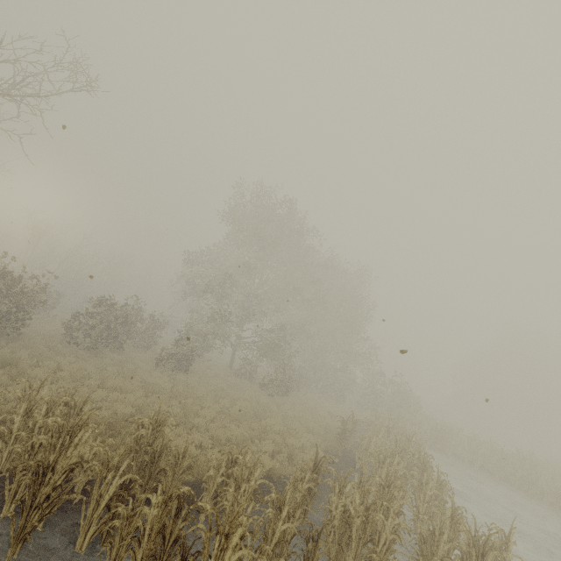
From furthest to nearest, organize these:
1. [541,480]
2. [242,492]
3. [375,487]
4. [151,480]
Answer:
[541,480], [375,487], [151,480], [242,492]

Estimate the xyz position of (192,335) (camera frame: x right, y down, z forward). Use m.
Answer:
(-6.91, 4.30, 22.00)

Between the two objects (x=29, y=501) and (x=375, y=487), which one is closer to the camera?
(x=29, y=501)

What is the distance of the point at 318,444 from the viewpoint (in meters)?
13.0

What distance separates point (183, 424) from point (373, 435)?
27.1 feet

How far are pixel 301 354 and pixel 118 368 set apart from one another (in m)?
18.0

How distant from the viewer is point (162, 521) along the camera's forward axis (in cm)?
488

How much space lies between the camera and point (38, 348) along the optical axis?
14.2m

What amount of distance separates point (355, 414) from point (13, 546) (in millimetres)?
22734

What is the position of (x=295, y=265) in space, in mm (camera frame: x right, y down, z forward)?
(1425, -1425, 26062)

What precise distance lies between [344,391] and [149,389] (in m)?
20.5

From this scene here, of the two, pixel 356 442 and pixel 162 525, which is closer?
pixel 162 525

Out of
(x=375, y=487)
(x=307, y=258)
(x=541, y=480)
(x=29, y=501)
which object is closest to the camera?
(x=29, y=501)

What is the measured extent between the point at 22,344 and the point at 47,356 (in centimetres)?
229

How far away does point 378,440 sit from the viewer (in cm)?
1357

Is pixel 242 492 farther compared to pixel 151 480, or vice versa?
pixel 151 480

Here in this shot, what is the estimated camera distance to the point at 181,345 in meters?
18.8

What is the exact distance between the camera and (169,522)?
4906mm

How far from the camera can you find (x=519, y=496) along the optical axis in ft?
53.2

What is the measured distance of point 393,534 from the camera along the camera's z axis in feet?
20.5
